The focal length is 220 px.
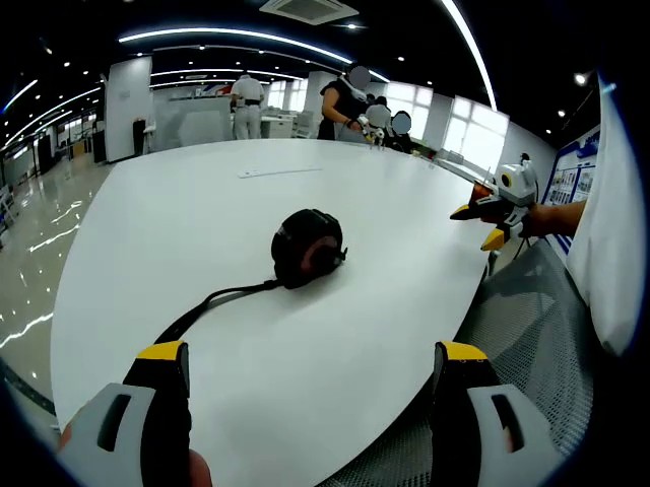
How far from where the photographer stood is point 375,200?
1.835 feet

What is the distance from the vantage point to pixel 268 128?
286.8 cm

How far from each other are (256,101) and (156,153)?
198.0 centimetres

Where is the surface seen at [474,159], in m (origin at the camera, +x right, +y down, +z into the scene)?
(4.007, -2.262, 4.206)

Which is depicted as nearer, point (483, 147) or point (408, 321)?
point (408, 321)

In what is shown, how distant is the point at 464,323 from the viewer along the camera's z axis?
10.95 inches

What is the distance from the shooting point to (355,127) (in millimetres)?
1367

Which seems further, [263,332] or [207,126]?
[207,126]

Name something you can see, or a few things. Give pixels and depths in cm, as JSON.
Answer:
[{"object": "tape measure", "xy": [309, 247], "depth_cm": 22.5}]

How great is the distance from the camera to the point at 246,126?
2318mm

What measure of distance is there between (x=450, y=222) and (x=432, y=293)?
37.2 cm

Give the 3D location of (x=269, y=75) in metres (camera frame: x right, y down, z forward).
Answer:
(-1.671, -5.597, 5.245)

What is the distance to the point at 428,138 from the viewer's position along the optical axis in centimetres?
485.9

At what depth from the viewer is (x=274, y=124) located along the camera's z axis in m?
2.909

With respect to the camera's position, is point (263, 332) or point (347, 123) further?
point (347, 123)

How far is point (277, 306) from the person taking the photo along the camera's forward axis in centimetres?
23.4

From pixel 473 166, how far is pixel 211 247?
6.051 m

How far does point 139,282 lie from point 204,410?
19.1 centimetres
